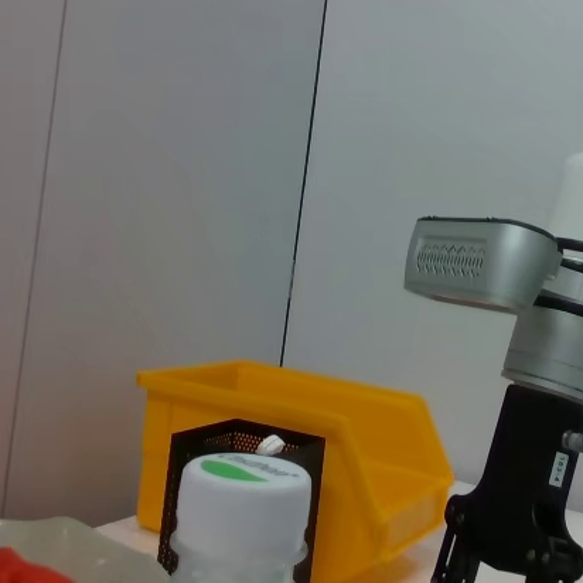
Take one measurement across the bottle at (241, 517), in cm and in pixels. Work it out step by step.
Actual span ≈ 3.1 cm
Endpoints: (177, 517), (307, 517)
Span in the image = 307 − 177 = 130 px
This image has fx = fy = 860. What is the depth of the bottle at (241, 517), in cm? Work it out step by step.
Distance from the camera = focal length × actual span ÷ span in the image = 860 × 3.1 ÷ 130 = 20.5 cm
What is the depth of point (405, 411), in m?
0.69
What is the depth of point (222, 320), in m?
0.88
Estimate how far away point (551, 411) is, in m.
0.45
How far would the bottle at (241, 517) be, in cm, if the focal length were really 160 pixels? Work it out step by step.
Distance from the camera = focal length × actual span ÷ span in the image = 160 × 3.1 ÷ 130 = 3.8 cm
